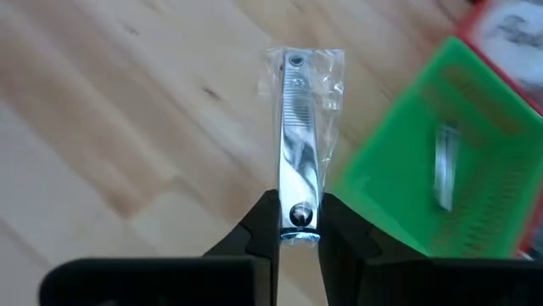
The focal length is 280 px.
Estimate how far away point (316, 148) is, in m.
0.101
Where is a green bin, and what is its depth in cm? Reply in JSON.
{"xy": [441, 178], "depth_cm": 23.5}
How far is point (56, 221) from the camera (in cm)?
16.6
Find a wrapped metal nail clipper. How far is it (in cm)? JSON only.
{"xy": [299, 145], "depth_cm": 10.1}
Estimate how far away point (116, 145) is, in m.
0.185
